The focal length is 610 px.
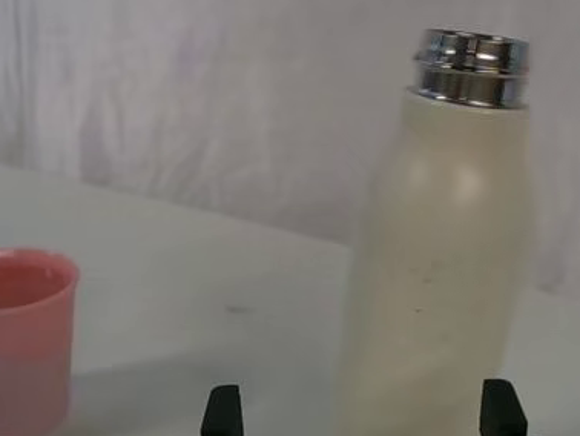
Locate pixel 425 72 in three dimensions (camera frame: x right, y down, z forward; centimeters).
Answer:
(4.8, -5.2, 21.1)

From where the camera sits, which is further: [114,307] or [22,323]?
[114,307]

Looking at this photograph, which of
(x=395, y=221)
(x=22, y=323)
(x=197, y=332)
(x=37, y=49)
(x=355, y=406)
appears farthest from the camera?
(x=37, y=49)

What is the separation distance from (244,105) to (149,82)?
119mm

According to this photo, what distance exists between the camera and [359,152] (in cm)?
62.0

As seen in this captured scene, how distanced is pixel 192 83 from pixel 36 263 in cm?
37.6

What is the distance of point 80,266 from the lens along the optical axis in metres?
0.505

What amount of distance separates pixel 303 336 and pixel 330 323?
2.8 cm

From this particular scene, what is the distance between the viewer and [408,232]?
0.697ft

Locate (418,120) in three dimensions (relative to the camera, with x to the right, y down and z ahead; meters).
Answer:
(0.046, -0.035, 0.211)

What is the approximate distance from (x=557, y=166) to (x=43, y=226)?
1.574 ft

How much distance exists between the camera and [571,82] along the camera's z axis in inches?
20.59

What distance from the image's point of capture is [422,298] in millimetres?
214

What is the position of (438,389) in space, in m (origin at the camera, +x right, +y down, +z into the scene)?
(0.056, 0.065, 0.226)

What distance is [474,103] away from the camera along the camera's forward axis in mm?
199

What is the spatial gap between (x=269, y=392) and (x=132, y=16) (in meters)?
0.474

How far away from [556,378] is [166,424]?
25.7cm

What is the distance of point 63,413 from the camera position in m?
0.337

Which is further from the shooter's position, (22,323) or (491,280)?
(22,323)

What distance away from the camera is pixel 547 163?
55.2 centimetres

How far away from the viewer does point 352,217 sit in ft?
2.113

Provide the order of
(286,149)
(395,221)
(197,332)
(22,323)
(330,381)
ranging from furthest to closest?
(286,149) > (197,332) > (330,381) > (22,323) > (395,221)

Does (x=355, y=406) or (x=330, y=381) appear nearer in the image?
(x=355, y=406)
